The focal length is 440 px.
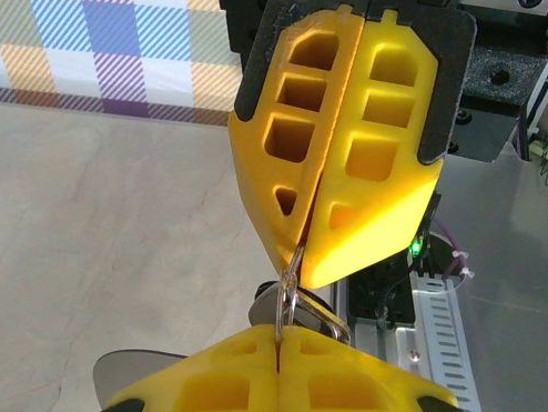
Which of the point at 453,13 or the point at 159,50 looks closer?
the point at 453,13

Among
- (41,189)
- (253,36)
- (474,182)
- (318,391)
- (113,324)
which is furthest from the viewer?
(474,182)

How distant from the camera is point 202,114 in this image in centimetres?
80.3

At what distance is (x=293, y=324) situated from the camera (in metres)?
0.101

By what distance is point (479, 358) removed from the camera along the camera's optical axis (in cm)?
43.4

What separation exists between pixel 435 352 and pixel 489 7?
386 millimetres

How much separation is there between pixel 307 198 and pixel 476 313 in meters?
0.449

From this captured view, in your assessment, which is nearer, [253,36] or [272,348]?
[272,348]

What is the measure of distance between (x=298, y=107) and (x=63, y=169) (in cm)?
60.1

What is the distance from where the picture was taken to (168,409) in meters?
0.063

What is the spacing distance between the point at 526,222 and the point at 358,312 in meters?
0.297

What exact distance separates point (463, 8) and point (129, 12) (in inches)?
27.16

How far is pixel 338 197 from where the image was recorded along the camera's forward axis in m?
0.094

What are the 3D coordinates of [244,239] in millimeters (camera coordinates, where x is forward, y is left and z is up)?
(539, 36, -40)

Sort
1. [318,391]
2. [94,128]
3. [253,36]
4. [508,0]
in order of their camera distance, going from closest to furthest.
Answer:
[318,391], [508,0], [253,36], [94,128]

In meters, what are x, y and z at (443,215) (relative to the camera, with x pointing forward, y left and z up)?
(0.586, -0.228, -0.013)

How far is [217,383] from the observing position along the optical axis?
0.074 meters

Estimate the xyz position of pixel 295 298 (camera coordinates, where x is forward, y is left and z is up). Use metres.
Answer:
(0.099, -0.005, -0.021)

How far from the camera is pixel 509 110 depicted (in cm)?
14.0

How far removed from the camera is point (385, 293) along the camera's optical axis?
18.47 inches

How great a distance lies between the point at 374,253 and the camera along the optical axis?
0.106 metres

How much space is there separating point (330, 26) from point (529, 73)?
0.228 feet

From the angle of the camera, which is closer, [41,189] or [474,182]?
[41,189]
